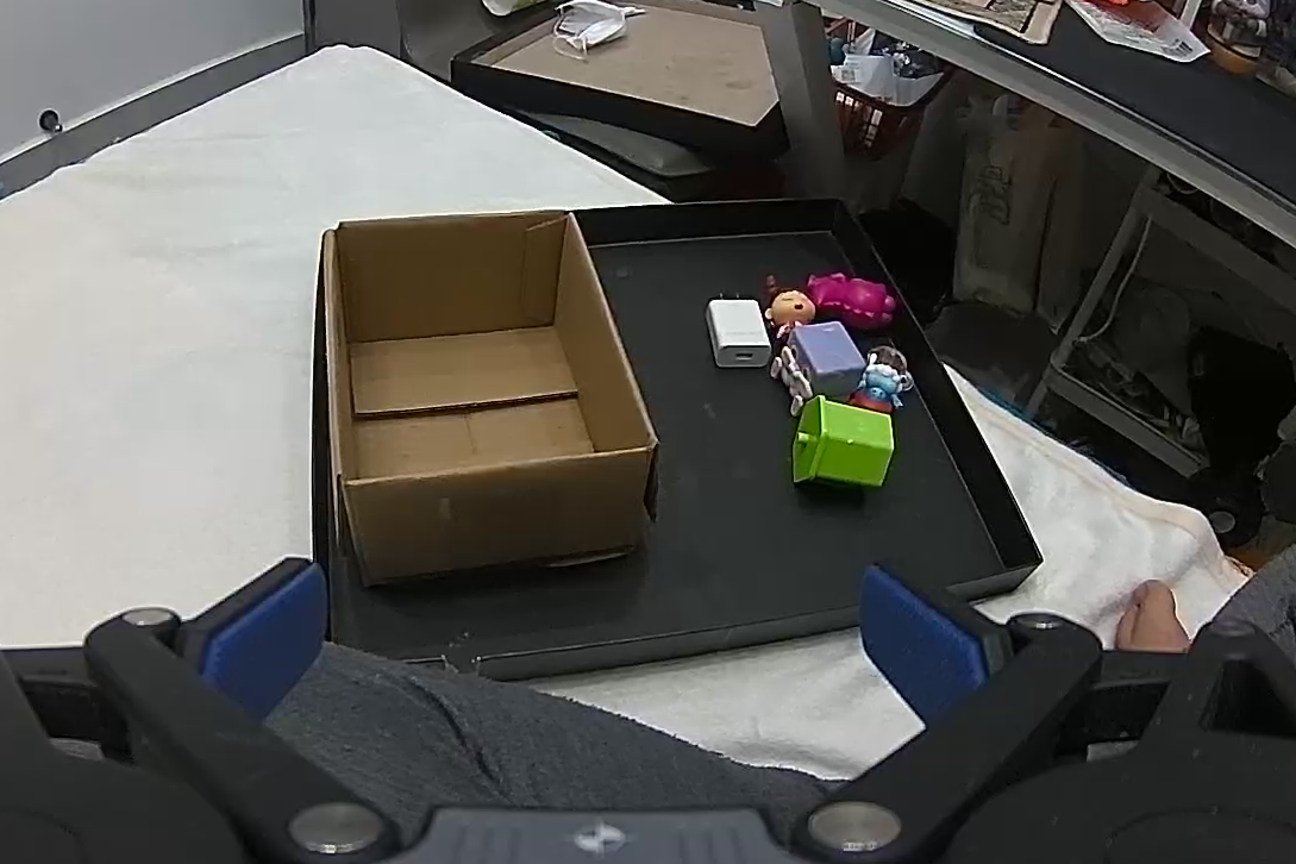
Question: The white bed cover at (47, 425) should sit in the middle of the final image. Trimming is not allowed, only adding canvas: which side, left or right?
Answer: left

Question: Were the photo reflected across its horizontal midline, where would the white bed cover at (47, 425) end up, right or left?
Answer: left

